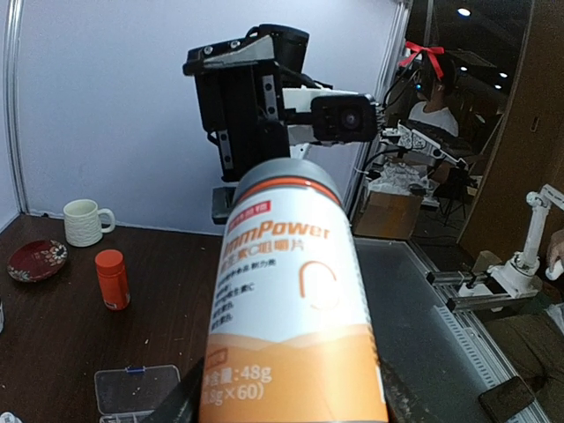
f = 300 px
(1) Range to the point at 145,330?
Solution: 46.0 centimeters
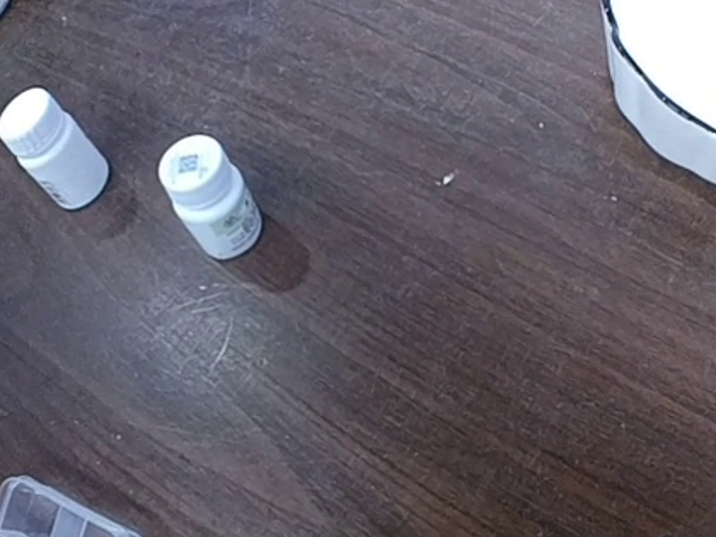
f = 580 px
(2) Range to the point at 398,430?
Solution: 20.0 centimeters
